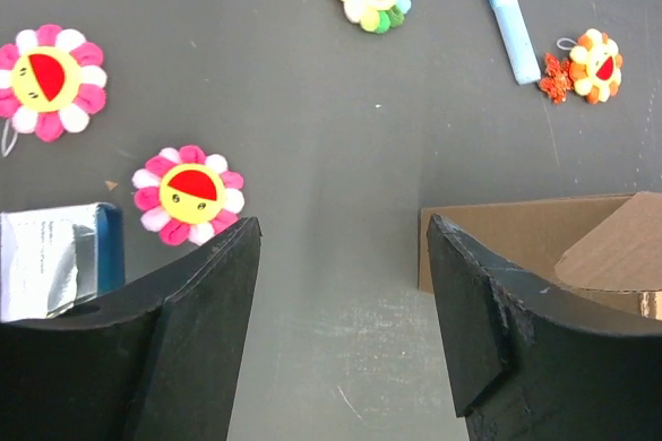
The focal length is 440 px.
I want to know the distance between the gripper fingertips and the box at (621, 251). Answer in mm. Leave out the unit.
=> 95
